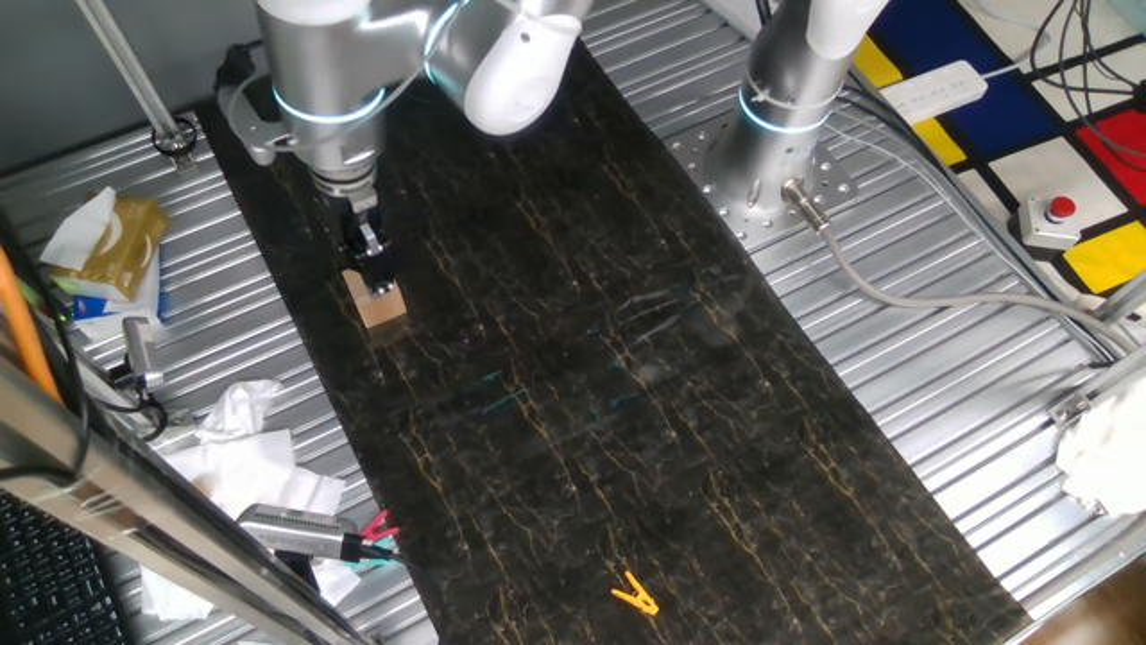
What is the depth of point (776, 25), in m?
0.975
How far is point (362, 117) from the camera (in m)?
0.768
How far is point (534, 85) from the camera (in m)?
0.710
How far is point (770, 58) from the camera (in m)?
1.001
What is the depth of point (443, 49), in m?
0.707
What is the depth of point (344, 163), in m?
0.803
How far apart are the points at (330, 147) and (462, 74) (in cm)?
16.5
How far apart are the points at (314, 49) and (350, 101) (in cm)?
6.7
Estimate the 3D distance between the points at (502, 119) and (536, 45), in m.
0.071
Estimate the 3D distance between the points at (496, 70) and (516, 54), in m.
0.021
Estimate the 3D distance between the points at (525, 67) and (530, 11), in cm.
4.5
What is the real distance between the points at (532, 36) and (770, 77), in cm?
44.6
